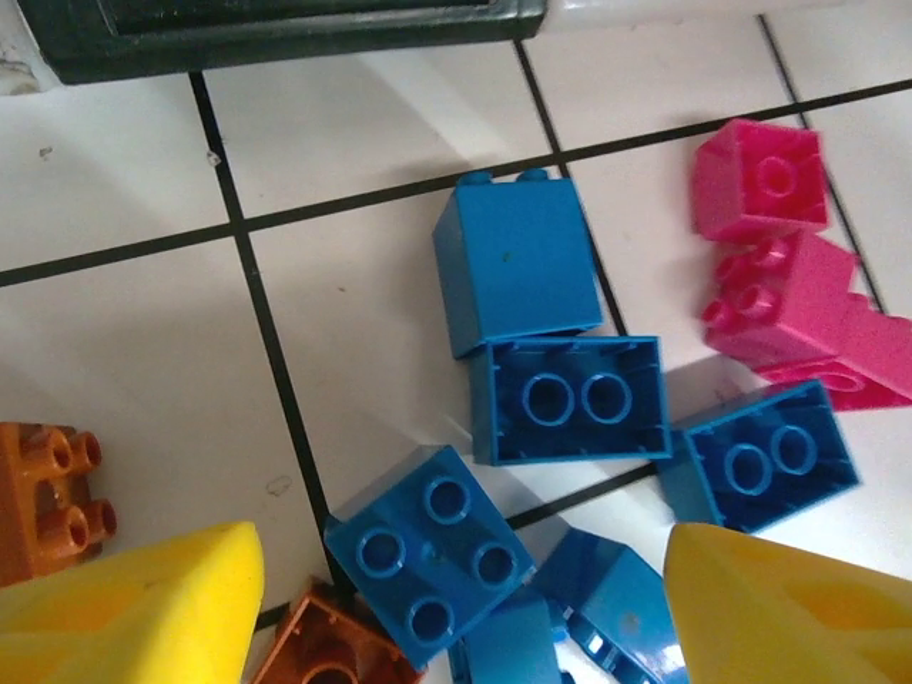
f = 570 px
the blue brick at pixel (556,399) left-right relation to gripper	Right.
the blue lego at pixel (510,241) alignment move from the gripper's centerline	Right: 1.2 cm; up: 3.4 cm.
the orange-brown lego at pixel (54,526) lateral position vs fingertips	Left: 7.9 cm.
